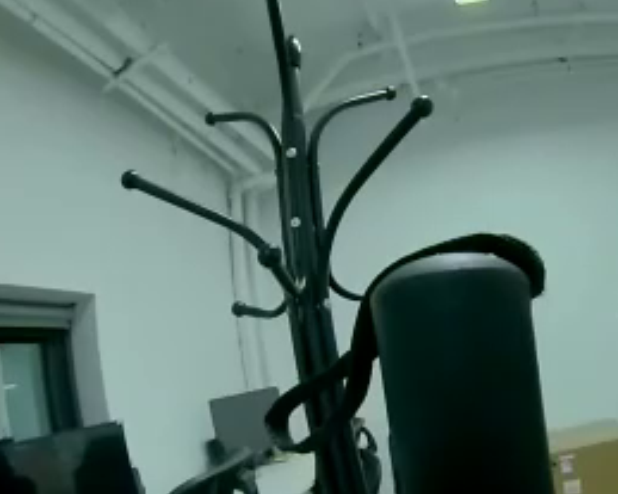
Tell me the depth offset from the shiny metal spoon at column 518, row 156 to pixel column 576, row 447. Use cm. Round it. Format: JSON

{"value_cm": null}

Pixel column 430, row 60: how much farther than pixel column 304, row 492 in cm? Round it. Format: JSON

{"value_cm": 135}

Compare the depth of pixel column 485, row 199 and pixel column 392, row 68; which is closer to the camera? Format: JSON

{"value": "pixel column 485, row 199"}

